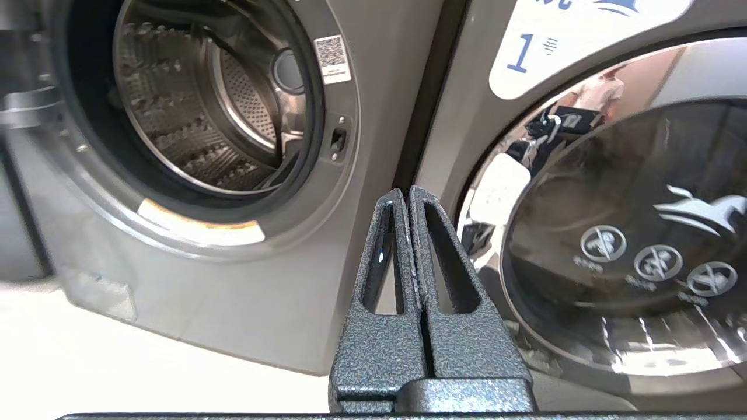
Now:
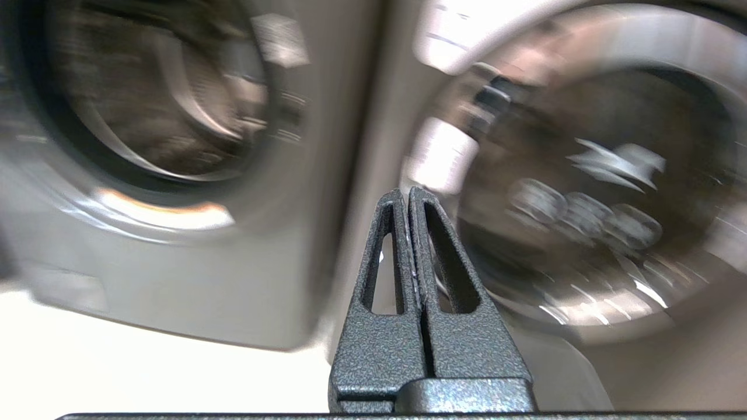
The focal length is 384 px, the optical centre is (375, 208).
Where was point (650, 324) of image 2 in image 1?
[715, 379]
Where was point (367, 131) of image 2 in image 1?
[411, 155]
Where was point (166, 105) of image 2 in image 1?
[205, 116]
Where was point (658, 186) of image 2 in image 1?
[735, 229]
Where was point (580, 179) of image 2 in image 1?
[646, 218]
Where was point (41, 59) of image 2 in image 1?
[90, 70]
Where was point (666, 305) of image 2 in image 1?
[738, 360]
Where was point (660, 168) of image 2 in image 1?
[740, 208]
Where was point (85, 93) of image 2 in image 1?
[129, 102]
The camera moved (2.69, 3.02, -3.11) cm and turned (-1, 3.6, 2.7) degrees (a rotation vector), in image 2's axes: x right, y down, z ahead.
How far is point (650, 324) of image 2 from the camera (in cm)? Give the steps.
Match in image 1: (715, 379)
Lens distortion: small
With the camera's turn undone = (715, 379) rotated by (1, -3.6, -2.7) degrees = (679, 348)
Parallax in x = 679 − 650 = 29 px
Pixels from centre = 679 − 375 = 304 px
Depth = (focal length × move right − pixels from centre × move ahead) / parallax = (384 × 2.69 − 304 × (-3.11)) / 29 = (1032.96 − (-945.44)) / 29 = 1978.4 / 29 = 68.2 cm
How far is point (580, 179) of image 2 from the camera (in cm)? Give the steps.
Match in image 1: (646, 218)
Lens distortion: small
With the camera's turn undone = (646, 218) rotated by (1, -3.6, -2.7) degrees = (611, 199)
Parallax in x = 611 − 580 = 31 px
Pixels from centre = 611 − 375 = 236 px
Depth = (focal length × move right − pixels from centre × move ahead) / parallax = (384 × 2.69 − 236 × (-3.11)) / 31 = (1032.96 − (-733.96)) / 31 = 1766.92 / 31 = 57.0 cm
